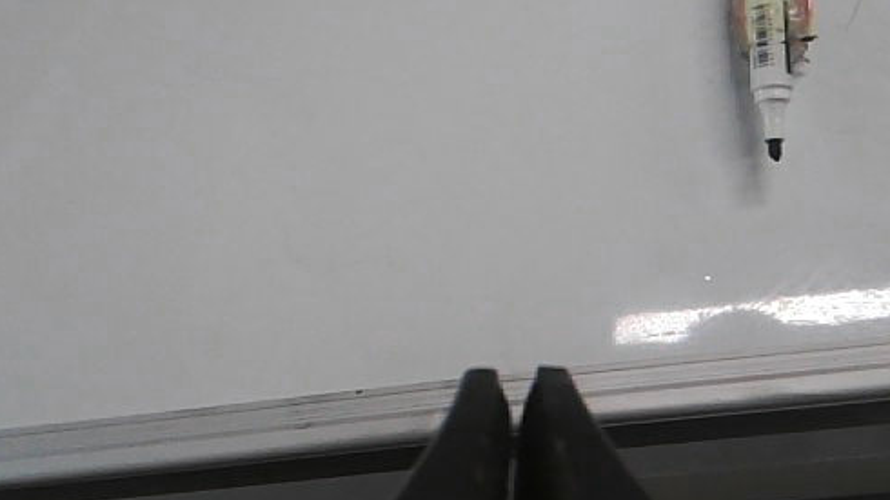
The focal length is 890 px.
**Question:** I need to know whether the whiteboard located at (338, 82) is less than 15 centimetres from the hand's fingertips. Reply YES or NO.
**Answer:** NO

**Question:** By how much, and which way, is the marker located at (778, 6) off to the side of the gripper, in centimeters?
**Answer:** 10.0 centimetres right

**Question:** would 30 centimetres of forward travel leave the gripper short of the marker located at (778, 6)
Reply YES or NO.
**Answer:** NO

**Question:** In the wrist cam, what up/down offset separates the end effector's pointing axis from the marker located at (778, 6), in centimeters?
**Answer:** 1.6 centimetres up

